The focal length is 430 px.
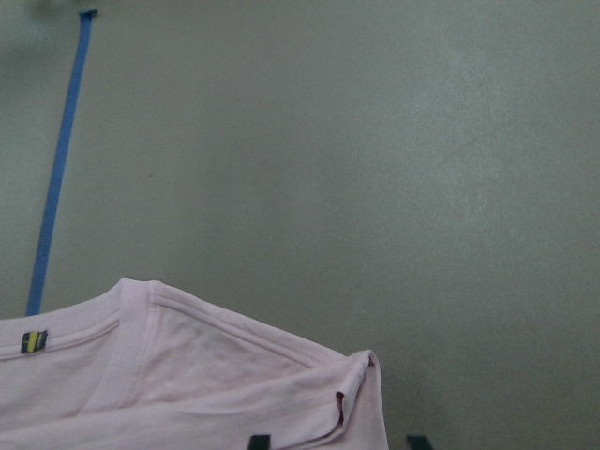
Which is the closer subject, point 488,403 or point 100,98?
point 488,403

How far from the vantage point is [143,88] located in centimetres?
31.7

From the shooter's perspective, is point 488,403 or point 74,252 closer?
point 488,403

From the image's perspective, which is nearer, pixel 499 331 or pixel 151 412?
pixel 499 331

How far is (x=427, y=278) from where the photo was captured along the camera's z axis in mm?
225

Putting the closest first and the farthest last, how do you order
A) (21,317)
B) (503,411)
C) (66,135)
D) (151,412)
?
(503,411), (151,412), (21,317), (66,135)

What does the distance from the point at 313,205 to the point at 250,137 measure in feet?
0.22

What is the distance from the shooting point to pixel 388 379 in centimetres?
21.2

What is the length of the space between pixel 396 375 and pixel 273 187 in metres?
0.13

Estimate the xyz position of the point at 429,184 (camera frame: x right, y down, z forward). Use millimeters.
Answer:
(72, -22, 243)

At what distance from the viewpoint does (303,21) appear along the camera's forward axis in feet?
1.00

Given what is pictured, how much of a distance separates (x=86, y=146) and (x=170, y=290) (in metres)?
0.14

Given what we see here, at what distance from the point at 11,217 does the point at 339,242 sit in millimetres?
232

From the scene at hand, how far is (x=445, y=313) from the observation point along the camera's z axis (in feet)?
0.71

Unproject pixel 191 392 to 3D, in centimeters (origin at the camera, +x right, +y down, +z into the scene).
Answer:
(-5.8, 8.9, 22.9)

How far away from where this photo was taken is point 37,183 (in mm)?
308

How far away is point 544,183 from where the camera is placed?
0.751 feet

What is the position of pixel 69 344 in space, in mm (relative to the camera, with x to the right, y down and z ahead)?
(-137, 71, 256)

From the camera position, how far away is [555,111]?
0.792 feet

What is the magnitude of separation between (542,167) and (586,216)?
33 millimetres

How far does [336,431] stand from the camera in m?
0.21

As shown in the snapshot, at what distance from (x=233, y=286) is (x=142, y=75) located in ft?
0.60

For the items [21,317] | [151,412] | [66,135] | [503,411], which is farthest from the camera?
[66,135]
